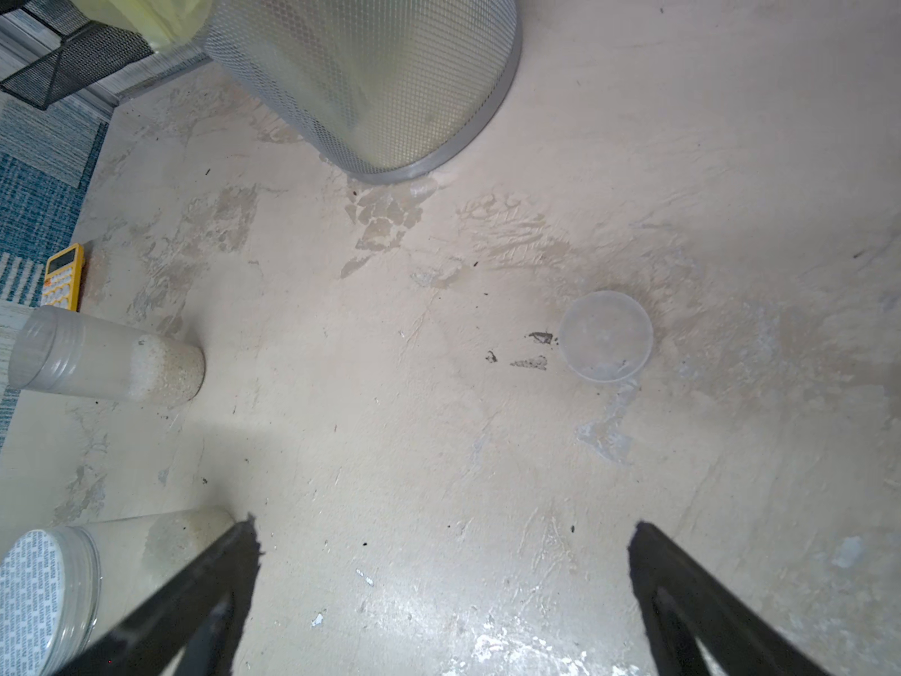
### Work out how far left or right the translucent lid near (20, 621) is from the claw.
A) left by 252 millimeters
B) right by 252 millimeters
A) left by 252 millimeters

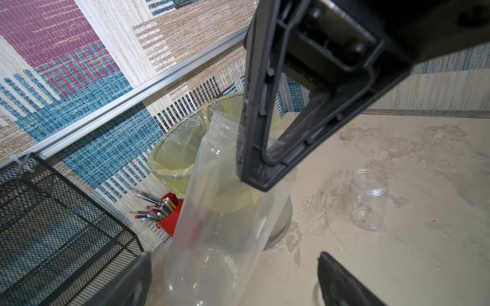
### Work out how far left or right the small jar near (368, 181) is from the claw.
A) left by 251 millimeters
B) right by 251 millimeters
B) right by 251 millimeters

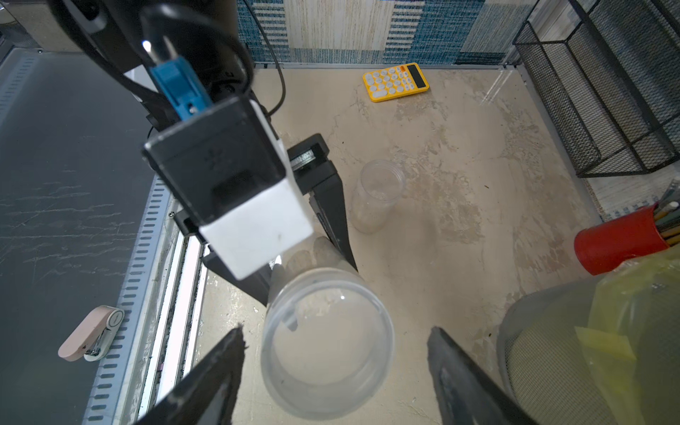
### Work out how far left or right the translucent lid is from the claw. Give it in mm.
Left by 3 millimeters

